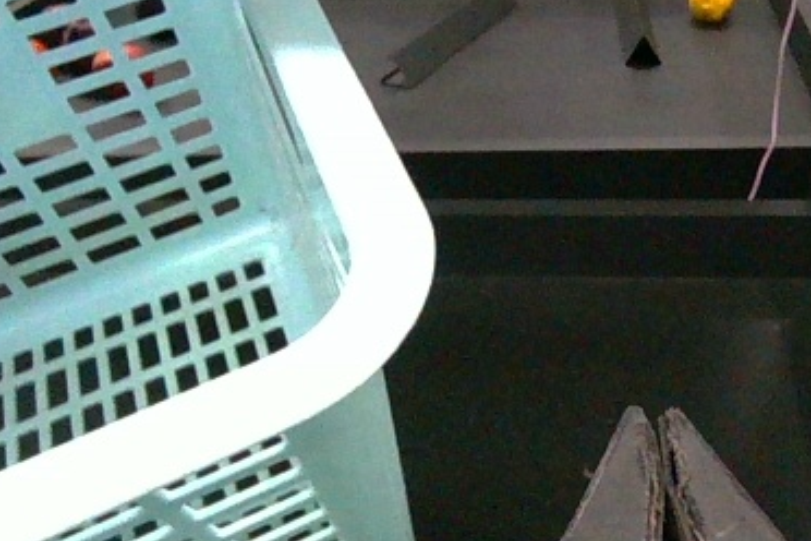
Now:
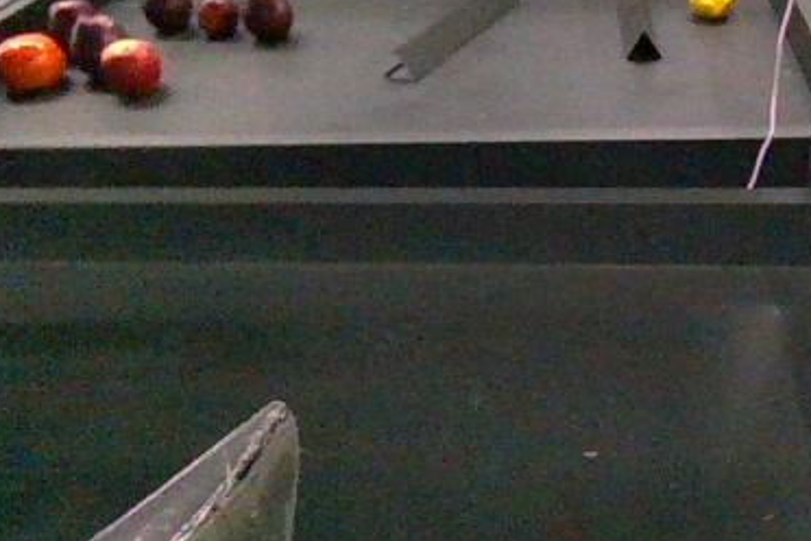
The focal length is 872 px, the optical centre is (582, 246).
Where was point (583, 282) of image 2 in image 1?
[581, 294]
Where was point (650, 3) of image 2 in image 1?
[649, 7]
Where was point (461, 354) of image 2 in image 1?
[457, 369]
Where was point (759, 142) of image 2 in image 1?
[761, 152]
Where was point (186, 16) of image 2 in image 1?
hidden
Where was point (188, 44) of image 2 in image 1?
hidden
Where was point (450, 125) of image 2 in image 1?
[447, 132]
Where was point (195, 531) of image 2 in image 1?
on the gripper
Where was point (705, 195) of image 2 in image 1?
[705, 206]
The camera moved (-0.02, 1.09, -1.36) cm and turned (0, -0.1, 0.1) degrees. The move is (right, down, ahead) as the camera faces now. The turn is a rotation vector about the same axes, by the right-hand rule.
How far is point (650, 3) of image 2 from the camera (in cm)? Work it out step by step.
Same point in image 1: (649, 7)
Lens distortion: small
Corrected for the turn = (649, 7) rotated by (0, 0.1, -0.1) degrees = (650, 7)
Shift in y = 7 − 3 = 4 px, too small to triangulate
Depth ≈ 140.2 cm
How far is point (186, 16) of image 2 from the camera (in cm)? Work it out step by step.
Same point in image 1: hidden, so can't triangulate
Depth ≈ 136.1 cm
